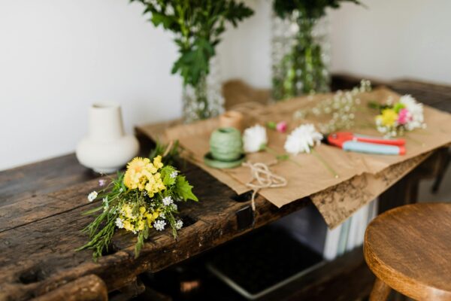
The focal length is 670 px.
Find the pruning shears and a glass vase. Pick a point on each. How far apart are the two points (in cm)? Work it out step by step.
Pruning shears: at (367, 144), depth ~ 152.1 cm
Glass vase: at (300, 56), depth ~ 190.0 cm
Offset across the image ~ 27.5 cm
Depth offset = 190.0 - 152.1 = 37.9 cm
Distance = sqrt(offset across the image**2 + depth offset**2) = sqrt(27.5**2 + 37.9**2) = 46.8 cm
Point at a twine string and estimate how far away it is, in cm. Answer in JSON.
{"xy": [262, 179], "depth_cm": 140.9}
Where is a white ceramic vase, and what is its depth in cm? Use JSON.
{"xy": [106, 140], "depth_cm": 146.8}
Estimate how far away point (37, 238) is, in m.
1.238
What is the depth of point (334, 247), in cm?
183.3
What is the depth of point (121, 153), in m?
1.469
